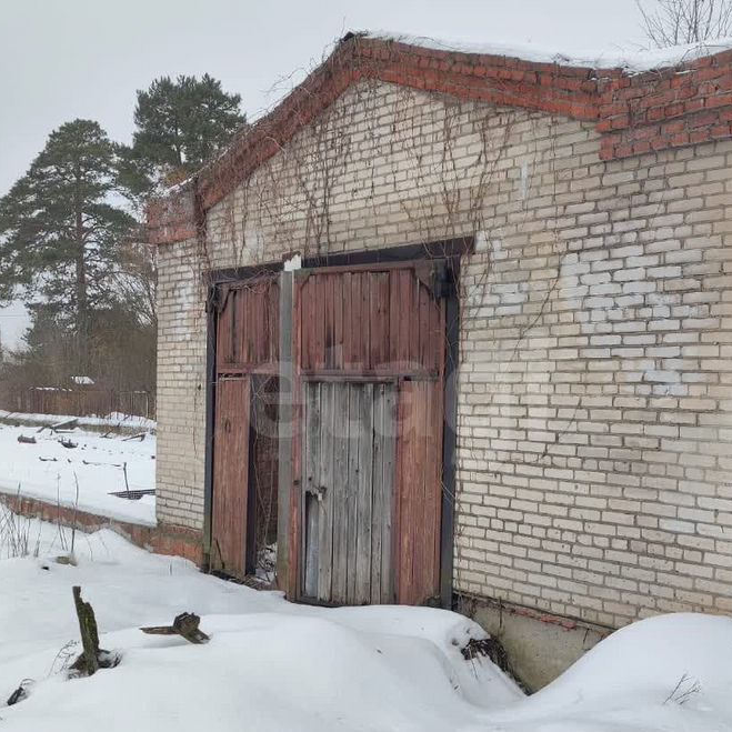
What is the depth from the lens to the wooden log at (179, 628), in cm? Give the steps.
Opposite edges: (140, 627), (208, 641)
True size across the view ≈ 38.4 cm
Apparent size = √((208 - 140)² + (641 - 627)²) = 69 px
Focal length ≈ 880 px
Distance = focal length × true size / apparent size = 880 × 38.4 / 69 = 489.7 cm
